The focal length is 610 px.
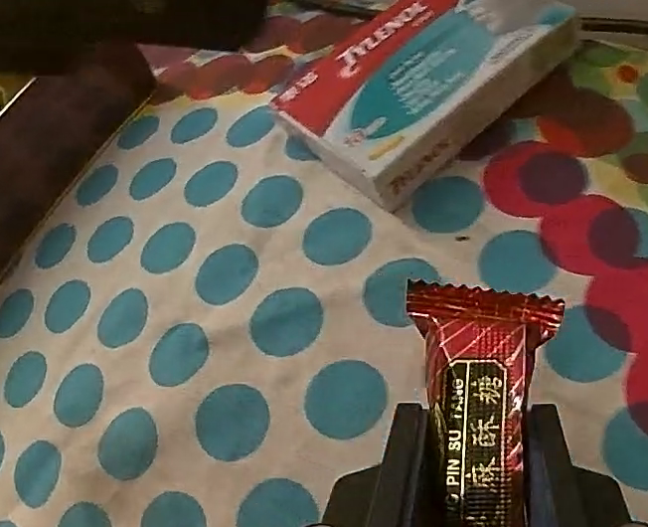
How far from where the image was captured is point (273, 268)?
8.13 inches

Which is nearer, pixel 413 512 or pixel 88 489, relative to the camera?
pixel 413 512

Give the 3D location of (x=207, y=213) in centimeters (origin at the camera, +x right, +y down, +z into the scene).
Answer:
(-4.6, -1.9, 23.5)

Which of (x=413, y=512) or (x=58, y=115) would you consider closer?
(x=413, y=512)

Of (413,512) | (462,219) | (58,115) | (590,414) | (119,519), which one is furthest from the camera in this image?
(58,115)

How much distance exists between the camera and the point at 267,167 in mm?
239

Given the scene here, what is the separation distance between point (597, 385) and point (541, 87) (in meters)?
0.125

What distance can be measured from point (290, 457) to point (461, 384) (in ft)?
0.231

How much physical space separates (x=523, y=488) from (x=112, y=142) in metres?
0.260

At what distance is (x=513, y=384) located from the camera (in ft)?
0.360

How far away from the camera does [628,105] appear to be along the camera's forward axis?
0.201 metres

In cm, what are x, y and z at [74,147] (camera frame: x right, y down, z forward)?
(-12.3, -5.4, 27.6)

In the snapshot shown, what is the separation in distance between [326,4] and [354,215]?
0.476 feet

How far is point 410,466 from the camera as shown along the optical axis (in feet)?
0.317

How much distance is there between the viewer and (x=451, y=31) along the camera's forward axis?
0.215m

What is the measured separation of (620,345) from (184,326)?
139 mm

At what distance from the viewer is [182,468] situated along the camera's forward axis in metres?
0.173

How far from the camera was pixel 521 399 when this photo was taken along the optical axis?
108mm

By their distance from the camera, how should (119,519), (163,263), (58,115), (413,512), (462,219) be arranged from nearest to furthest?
(413,512) → (119,519) → (462,219) → (163,263) → (58,115)

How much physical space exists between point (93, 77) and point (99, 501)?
0.626ft

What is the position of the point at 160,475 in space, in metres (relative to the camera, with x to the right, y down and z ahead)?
(-0.052, 0.063, 0.175)

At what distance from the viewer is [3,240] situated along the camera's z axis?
256 mm

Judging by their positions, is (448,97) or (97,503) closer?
(97,503)
